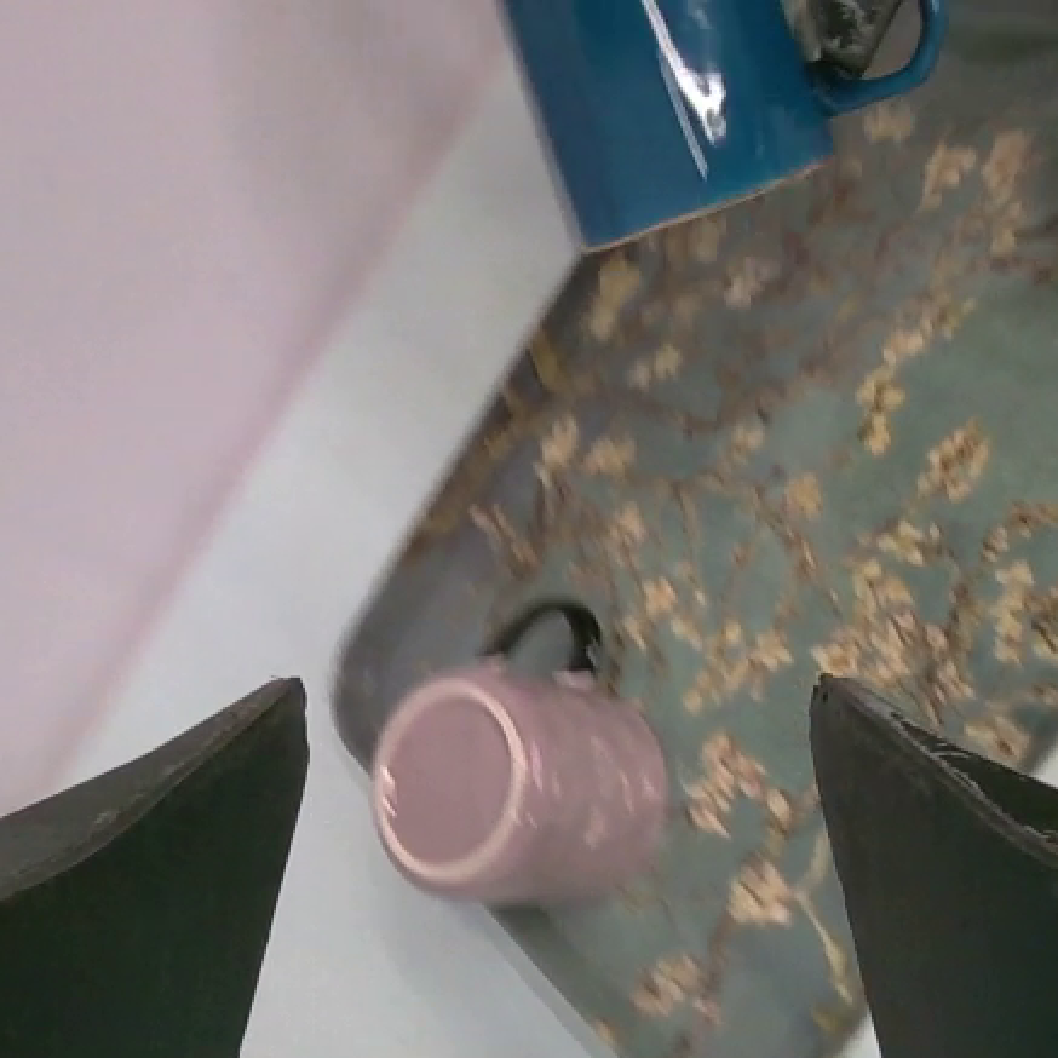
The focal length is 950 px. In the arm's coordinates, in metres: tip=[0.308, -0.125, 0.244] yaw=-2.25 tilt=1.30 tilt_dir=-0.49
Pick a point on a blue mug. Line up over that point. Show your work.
Blue mug: pixel (676, 107)
Where the gripper would land: (941, 828)
Gap right in the picture ≈ 0.005 m (as if seen from straight overhead; perspective puts the point's pixel left of the landing spot)
Gap up in the picture ≈ 0.164 m
Picture right, in the arm's axes = (cos(yaw), sin(yaw)) = (cos(-2.25), sin(-2.25)) = (-0.628, -0.778)
Picture up, in the arm's axes = (-sin(yaw), cos(yaw)) = (0.778, -0.628)
Move = gap right × picture right + gap up × picture up = 0.005 × (-0.628, -0.778) + 0.164 × (0.778, -0.628) = (0.124, -0.107) m
New position = tip + move = (0.308, -0.125) + (0.124, -0.107) = (0.432, -0.232) m
Distance to move = √(0.124² + (-0.107)²) = 0.164 m
Lined up before the move (within 0.02 m)? 0.164 ≥ 0.02, so no
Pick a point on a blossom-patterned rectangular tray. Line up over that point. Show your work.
Blossom-patterned rectangular tray: pixel (882, 424)
Where the gripper would land: (941, 828)
Gap right in the picture ≈ 0.002 m
Gap up in the picture ≈ 0.156 m
Picture right, in the arm's axes = (cos(yaw), sin(yaw)) = (cos(-2.25), sin(-2.25)) = (-0.628, -0.778)
Picture up, in the arm's axes = (-sin(yaw), cos(yaw)) = (0.778, -0.628)
Move = gap right × picture right + gap up × picture up = 0.002 × (-0.628, -0.778) + 0.156 × (0.778, -0.628) = (0.120, -0.100) m
New position = tip + move = (0.308, -0.125) + (0.120, -0.100) = (0.428, -0.225) m
Distance to move = √(0.120² + (-0.100)²) = 0.156 m
Lined up before the move (within 0.02 m)? 0.156 ≥ 0.02, so no
